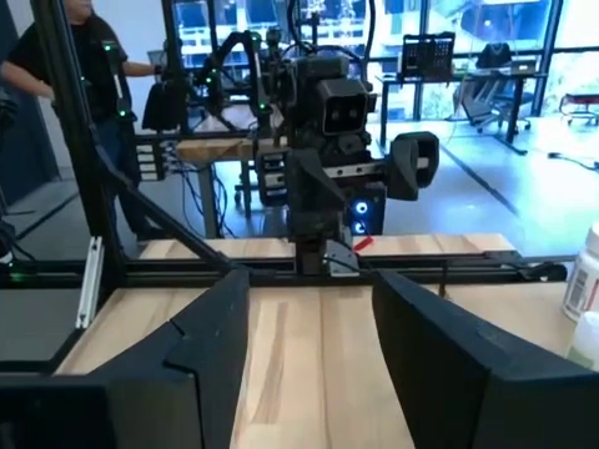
Q: camera to the spot at pixel (242, 281) distance pls
A: 9.7 cm.
Q: camera to the spot at pixel (106, 284) distance pls
A: 71.7 cm.
Q: camera to the spot at pixel (316, 275) distance pls
A: 72.1 cm.
Q: camera to the spot at pixel (528, 246) distance pls
A: 242.4 cm.
